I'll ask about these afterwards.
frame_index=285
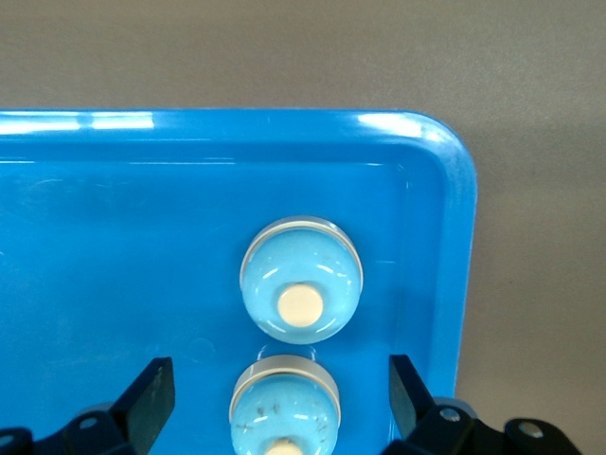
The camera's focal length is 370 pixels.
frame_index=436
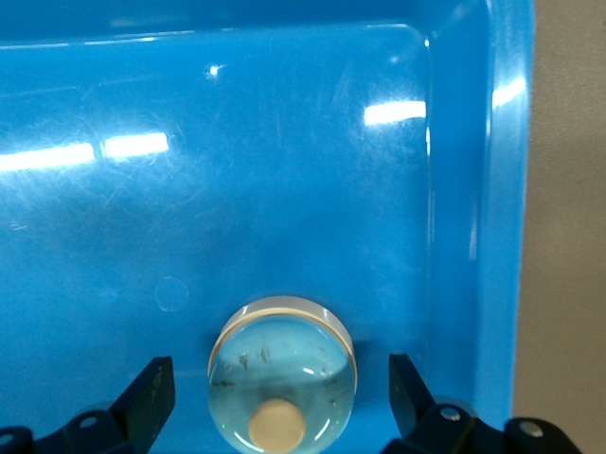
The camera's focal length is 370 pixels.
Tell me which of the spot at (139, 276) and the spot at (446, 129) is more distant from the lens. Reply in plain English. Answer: The spot at (139, 276).
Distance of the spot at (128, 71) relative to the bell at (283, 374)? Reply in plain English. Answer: ~13.4 cm
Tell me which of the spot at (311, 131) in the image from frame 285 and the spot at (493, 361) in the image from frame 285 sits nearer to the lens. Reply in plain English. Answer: The spot at (311, 131) in the image from frame 285 is closer.
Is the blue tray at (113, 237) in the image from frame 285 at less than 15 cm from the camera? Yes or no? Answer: no
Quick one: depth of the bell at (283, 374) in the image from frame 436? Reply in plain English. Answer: Roughly 13.1 cm.
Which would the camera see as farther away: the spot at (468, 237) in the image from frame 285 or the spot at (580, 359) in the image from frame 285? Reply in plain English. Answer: It's the spot at (580, 359) in the image from frame 285.
